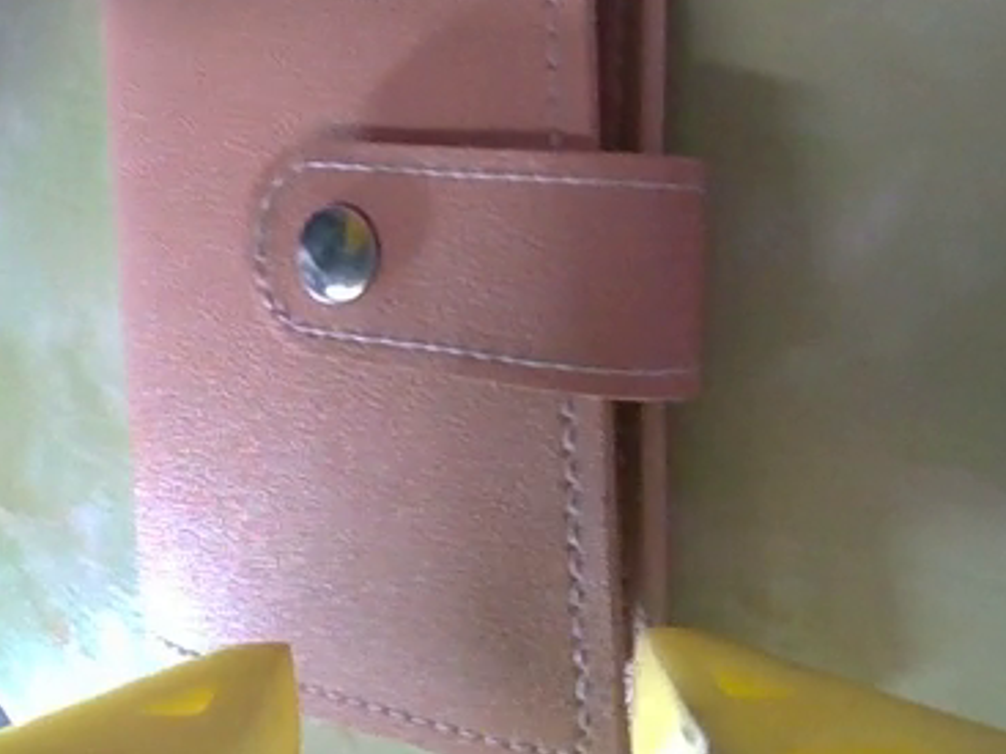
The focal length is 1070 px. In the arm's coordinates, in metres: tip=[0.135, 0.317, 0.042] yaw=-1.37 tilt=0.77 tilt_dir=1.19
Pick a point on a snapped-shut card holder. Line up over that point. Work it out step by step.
Snapped-shut card holder: pixel (415, 231)
Where the gripper would land: (554, 635)
Error right in the picture ≈ -0.009 m
Error up in the picture ≈ 0.040 m
Picture right, in the arm's axes = (cos(yaw), sin(yaw)) = (cos(-1.37), sin(-1.37)) = (0.199, -0.980)
Picture up, in the arm's axes = (-sin(yaw), cos(yaw)) = (0.980, 0.199)
Move = error right × picture right + error up × picture up = -0.009 × (0.199, -0.980) + 0.040 × (0.980, 0.199) = (0.037, 0.017) m
New position = tip + move = (0.135, 0.317) + (0.037, 0.017) = (0.172, 0.334) m
Length of the move = √(0.037² + 0.017²) = 0.041 m
Lined up to begin with (within 0.02 m)? 0.041 ≥ 0.02, so no
